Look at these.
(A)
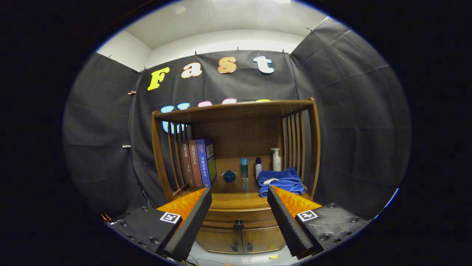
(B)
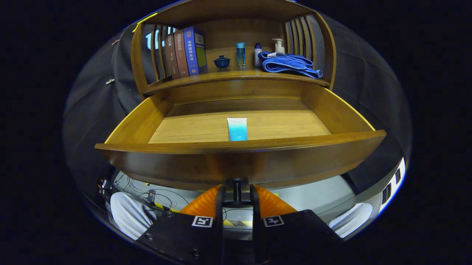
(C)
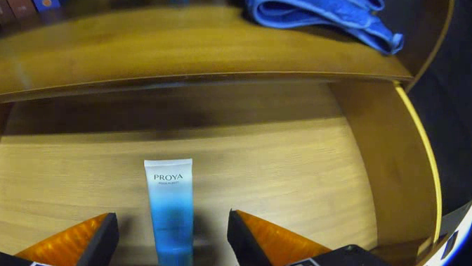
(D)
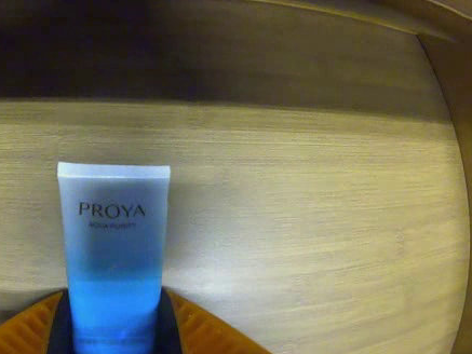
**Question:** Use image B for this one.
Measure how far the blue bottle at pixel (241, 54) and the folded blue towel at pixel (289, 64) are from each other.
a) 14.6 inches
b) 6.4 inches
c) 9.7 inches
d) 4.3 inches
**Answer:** c

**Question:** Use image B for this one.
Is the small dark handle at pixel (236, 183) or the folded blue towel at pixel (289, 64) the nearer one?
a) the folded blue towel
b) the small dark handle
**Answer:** b

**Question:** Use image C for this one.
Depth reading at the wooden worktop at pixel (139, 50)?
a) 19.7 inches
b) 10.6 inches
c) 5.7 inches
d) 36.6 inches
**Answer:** c

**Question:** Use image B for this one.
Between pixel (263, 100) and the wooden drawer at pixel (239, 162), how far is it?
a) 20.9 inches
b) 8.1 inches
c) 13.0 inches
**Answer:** c

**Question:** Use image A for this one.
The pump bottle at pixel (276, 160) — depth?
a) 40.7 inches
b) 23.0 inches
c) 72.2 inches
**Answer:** b

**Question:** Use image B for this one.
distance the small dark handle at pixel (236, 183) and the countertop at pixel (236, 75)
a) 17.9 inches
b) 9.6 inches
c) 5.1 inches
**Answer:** b

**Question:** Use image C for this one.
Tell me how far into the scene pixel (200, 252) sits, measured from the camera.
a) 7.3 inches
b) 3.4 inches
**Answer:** a

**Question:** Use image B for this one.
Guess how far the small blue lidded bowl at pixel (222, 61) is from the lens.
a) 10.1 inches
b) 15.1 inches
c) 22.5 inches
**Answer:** b

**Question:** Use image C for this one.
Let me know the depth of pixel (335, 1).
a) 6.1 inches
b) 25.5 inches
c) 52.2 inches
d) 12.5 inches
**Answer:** a

